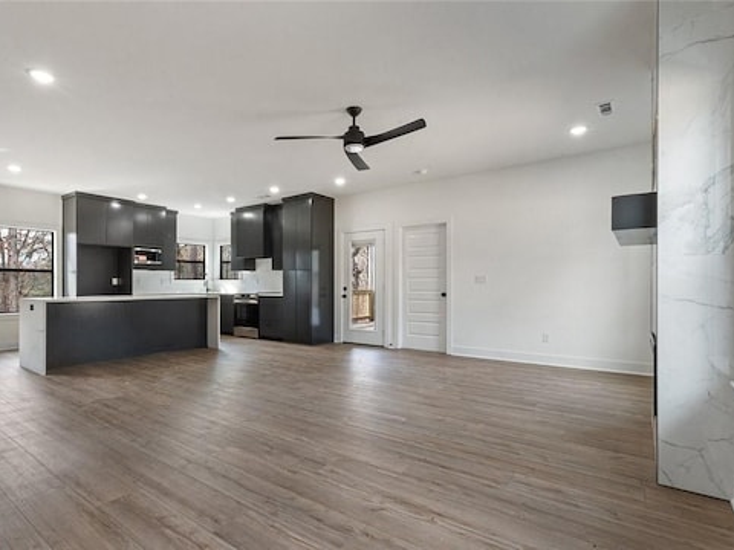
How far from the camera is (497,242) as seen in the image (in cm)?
584

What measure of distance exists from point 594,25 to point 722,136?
103cm

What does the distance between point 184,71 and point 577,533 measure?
3.72 m

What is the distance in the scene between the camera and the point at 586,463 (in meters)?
2.59

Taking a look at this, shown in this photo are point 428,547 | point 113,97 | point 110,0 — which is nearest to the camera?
point 428,547

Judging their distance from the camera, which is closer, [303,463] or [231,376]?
[303,463]

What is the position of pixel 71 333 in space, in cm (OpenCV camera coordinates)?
(-383, 76, 494)

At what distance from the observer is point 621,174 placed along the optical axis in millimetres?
5014

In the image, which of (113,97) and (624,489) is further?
(113,97)

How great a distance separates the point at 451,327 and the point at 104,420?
4.61m

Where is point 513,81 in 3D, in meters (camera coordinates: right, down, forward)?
(1.15, -1.55, 3.31)

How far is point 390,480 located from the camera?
7.53 ft

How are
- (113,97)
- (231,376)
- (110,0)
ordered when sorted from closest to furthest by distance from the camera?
(110,0)
(113,97)
(231,376)

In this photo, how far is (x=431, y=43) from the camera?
9.02ft

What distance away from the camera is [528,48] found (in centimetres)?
285

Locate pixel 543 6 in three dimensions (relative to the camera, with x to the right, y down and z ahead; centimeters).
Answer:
(103, -158, 245)

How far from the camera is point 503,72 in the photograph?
3.16 metres

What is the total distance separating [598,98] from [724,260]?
2073 millimetres

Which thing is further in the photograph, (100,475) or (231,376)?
(231,376)

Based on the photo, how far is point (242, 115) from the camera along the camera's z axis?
3737 millimetres

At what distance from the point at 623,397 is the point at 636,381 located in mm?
855

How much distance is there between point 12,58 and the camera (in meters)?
2.68

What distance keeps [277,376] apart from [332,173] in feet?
9.84
